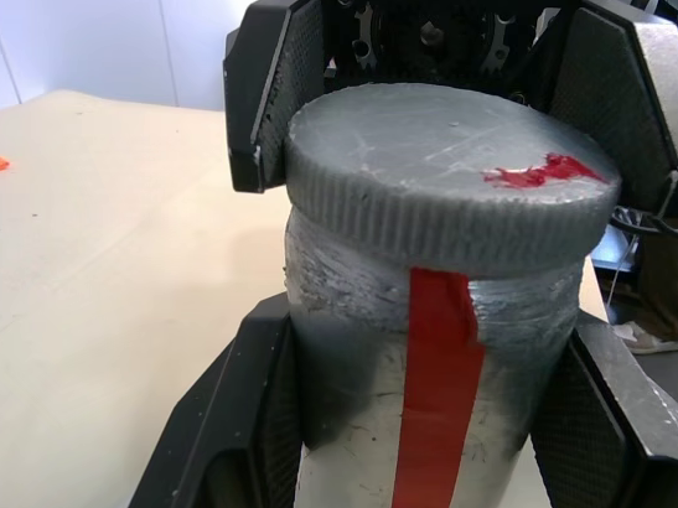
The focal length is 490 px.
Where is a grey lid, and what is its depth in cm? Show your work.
Pixel: (392, 164)
Edge pixels: (286, 149), (610, 210)
Size in the image = √((610 - 286)² + (210 - 149)²) = 330 px
Real size ≈ 4.1 cm
Depth = focal length × real size / size in the image = 490 × 4.1 / 330 = 6.1 cm
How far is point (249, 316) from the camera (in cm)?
7.7
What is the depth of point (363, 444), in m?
0.073
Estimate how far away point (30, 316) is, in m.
0.313
